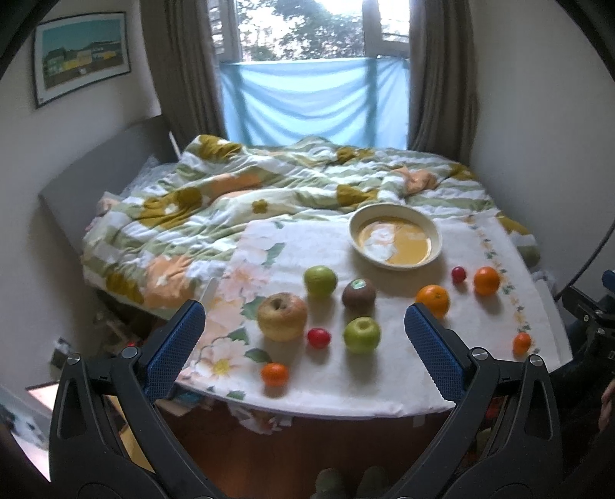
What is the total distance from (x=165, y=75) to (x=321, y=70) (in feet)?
3.459

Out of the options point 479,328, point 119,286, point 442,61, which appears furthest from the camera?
point 442,61

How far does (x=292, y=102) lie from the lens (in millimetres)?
1450

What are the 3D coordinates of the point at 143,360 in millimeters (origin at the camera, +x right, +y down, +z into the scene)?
(-58, 44, 60)

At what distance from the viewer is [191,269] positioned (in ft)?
2.314

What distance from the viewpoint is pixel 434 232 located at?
1.458 ft

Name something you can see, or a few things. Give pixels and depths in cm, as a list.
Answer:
- red tomato (318,337): 30.5 cm
- kiwi (358,293): 33.6 cm
- cream bowl (395,236): 47.5 cm
- small tangerine (274,374): 26.0 cm
- table (384,384): 25.9 cm
- yellow apple (283,316): 29.4 cm

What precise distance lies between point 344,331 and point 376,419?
137 mm

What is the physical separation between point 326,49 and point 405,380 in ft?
5.609

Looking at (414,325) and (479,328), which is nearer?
(414,325)

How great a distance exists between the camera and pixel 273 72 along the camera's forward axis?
1.319 meters

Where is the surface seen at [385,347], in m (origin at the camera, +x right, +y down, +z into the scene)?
(0.115, 0.163, 0.302)

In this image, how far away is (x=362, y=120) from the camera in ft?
4.877

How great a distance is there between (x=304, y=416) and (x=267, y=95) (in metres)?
1.710

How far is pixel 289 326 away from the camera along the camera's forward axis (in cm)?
29.3

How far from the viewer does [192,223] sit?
0.908m

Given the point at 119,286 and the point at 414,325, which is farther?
the point at 119,286

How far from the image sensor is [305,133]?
62.20 inches
